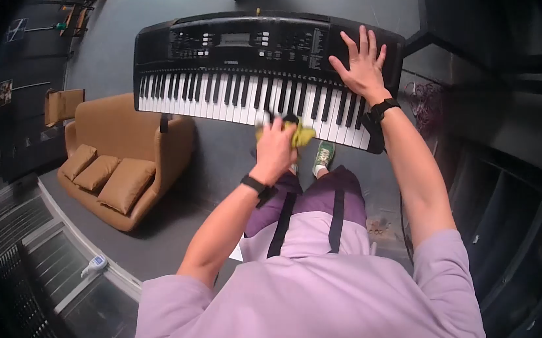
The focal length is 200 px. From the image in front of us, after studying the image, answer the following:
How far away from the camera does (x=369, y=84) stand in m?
0.37

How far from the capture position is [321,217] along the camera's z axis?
51.4 cm

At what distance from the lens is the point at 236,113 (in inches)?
22.38

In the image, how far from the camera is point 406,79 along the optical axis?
1.17 m

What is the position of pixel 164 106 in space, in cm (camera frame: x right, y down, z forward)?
(-38.8, -22.6, 63.0)

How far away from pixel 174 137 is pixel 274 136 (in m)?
1.15

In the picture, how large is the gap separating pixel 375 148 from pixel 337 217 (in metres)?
0.22

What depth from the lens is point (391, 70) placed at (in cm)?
39.0

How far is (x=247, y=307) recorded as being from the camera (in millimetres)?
217

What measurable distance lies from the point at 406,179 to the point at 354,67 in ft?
0.91

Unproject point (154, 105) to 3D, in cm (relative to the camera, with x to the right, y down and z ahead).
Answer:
(-44.0, -23.8, 63.9)

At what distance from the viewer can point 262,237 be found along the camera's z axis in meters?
0.53

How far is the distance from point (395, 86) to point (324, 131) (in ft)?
0.76

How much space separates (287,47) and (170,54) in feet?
1.31

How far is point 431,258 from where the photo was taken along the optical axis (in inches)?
7.05

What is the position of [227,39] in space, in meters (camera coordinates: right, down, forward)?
(-0.127, -0.368, 0.478)

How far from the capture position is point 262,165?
1.470 feet

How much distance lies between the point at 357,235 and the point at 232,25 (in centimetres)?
67.1
